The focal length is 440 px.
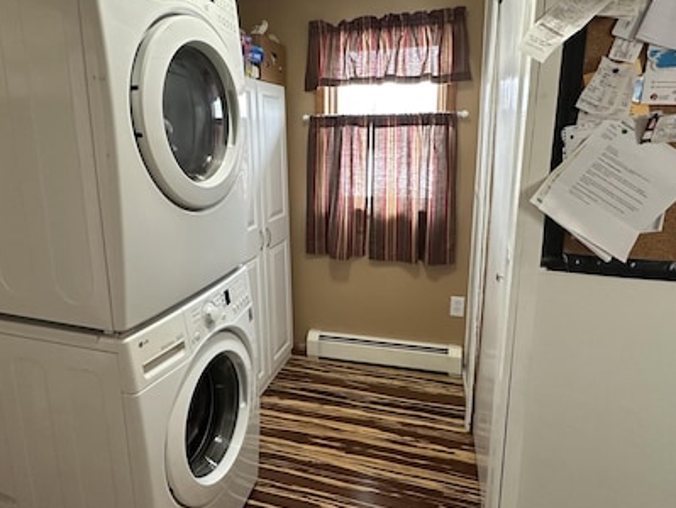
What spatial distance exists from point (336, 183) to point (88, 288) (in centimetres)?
170

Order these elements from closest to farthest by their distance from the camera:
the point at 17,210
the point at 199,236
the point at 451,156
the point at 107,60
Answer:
the point at 107,60, the point at 17,210, the point at 199,236, the point at 451,156

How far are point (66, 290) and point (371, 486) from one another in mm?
1432

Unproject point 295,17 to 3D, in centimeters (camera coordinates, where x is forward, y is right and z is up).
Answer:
(241, -25, 138)

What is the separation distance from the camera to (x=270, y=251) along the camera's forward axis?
2396 mm

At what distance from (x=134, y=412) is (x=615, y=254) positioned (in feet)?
3.68

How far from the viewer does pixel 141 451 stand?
41.9 inches

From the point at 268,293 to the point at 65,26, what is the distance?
1.72m

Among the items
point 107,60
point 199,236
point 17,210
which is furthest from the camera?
point 199,236

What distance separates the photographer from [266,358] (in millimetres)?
2425

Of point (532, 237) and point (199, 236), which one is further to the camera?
point (199, 236)

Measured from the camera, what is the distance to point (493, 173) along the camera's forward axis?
1806 millimetres

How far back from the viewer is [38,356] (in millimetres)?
1080

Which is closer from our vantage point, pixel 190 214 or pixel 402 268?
pixel 190 214

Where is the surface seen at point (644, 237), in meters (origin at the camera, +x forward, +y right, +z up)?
(0.93, 0.61, 0.04)

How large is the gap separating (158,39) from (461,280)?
2.09 meters

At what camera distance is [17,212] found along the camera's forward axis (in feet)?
3.28

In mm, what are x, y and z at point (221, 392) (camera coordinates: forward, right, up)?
(1519, -412, -470)

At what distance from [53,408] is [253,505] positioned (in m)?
0.94

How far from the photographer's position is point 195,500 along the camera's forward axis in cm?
128

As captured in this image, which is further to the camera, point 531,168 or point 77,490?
point 77,490

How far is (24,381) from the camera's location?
1116mm

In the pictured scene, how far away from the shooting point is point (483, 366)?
1.79 metres
